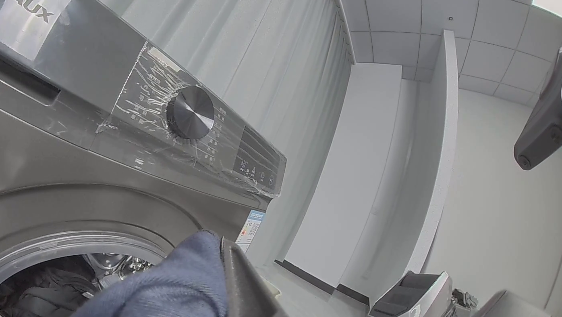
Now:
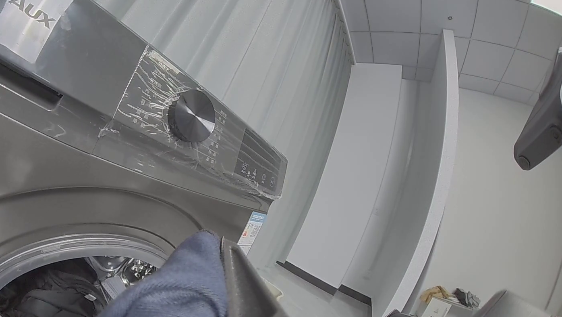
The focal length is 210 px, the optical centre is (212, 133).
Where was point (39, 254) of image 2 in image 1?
[36, 250]
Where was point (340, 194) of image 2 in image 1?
[339, 193]
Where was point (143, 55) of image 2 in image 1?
[142, 51]
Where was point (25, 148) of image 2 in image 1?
[23, 144]
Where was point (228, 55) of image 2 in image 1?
[228, 53]
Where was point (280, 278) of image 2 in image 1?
[278, 276]
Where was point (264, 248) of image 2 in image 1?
[263, 246]
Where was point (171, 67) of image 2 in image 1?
[171, 64]
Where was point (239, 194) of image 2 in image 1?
[237, 192]
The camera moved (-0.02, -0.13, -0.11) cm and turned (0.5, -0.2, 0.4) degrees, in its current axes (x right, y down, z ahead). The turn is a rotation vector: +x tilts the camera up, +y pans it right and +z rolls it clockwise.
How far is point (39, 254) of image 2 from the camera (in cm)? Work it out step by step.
In image 1: (36, 250)
Lens distortion: too large to triangulate
Estimated depth ≈ 16.0 cm
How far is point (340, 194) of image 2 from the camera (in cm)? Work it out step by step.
In image 1: (339, 193)
Lens distortion: too large to triangulate
Estimated depth ≈ 221.9 cm
